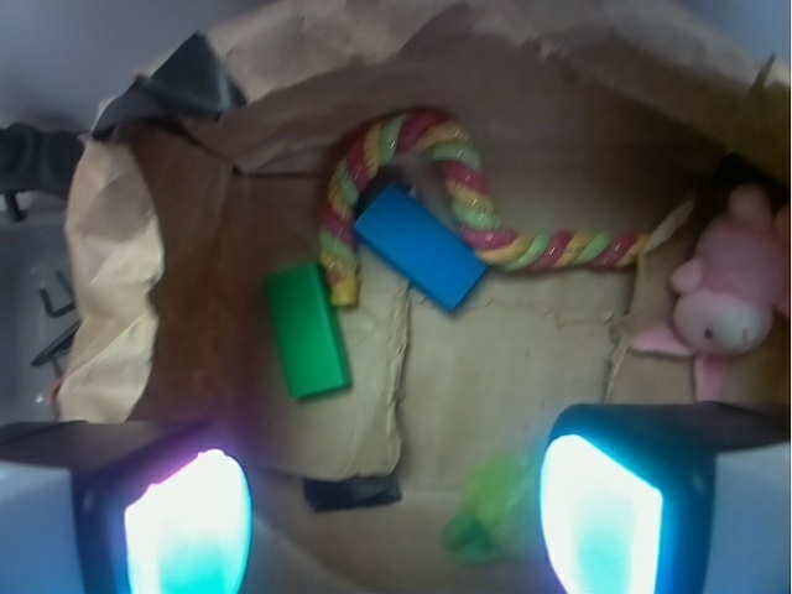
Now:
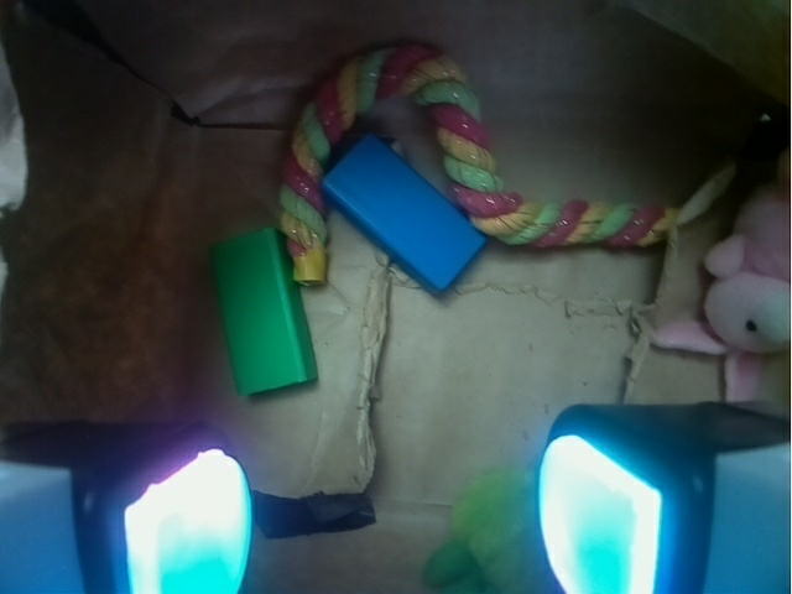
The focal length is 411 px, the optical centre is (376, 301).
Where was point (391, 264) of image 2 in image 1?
[410, 287]
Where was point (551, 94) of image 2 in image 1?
[540, 142]
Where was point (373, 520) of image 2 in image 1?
[400, 497]
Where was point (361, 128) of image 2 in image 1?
[384, 177]
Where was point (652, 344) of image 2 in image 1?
[629, 349]
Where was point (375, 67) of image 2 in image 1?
[394, 131]
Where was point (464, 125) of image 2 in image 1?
[467, 178]
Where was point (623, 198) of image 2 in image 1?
[603, 226]
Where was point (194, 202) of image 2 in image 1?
[247, 240]
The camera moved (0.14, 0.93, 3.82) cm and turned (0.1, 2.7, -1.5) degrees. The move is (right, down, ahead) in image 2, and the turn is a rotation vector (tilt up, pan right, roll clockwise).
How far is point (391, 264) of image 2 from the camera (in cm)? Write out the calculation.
Match in image 1: (410, 287)
Lens distortion: small
Corrected for the turn = (410, 287) rotated by (-0.1, -2.7, 1.5) degrees = (391, 288)
Parallax in y = 288 - 264 = 24 px
Pixels from centre = 288 - 301 = -13 px
Depth = (focal length * move down - pixels from centre * move ahead) / parallax = (411 * 0.93 - (-13) * 3.82) / 24 = (382.23 - (-49.66)) / 24 = 431.89 / 24 = 18.0 cm
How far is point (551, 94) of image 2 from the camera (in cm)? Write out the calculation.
Match in image 1: (540, 142)
Lens distortion: small
Corrected for the turn = (540, 142) rotated by (-0.1, -2.7, 1.5) degrees = (522, 150)
Parallax in y = 150 - 94 = 56 px
Pixels from centre = 150 - 301 = -151 px
Depth = (focal length * move down - pixels from centre * move ahead) / parallax = (411 * 0.93 - (-151) * 3.82) / 56 = (382.23 - (-576.82)) / 56 = 959.05 / 56 = 17.1 cm
